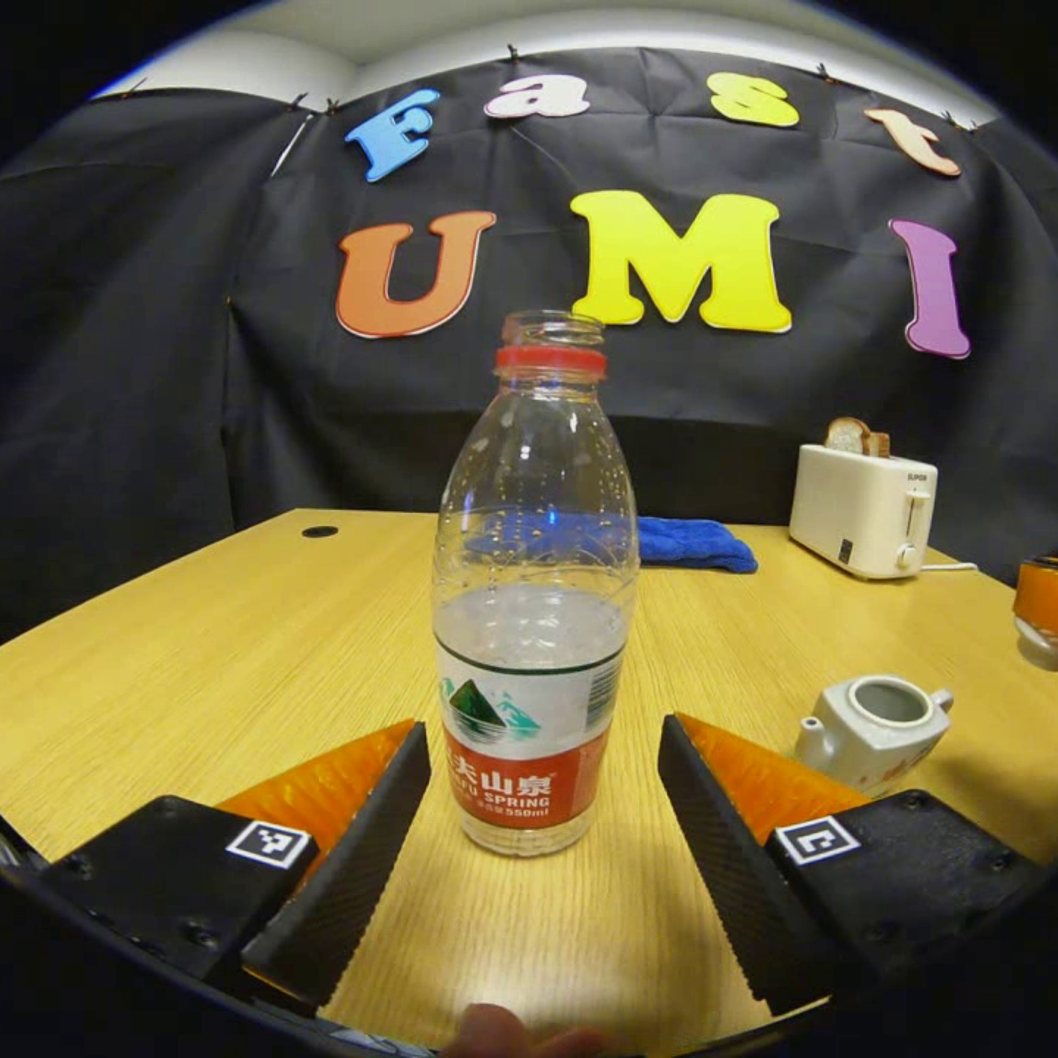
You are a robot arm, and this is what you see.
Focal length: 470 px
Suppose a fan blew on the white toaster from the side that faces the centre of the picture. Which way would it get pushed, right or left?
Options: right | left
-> right
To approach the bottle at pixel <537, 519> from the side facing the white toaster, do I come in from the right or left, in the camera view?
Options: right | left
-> right
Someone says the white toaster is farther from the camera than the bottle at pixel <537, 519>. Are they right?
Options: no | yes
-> yes
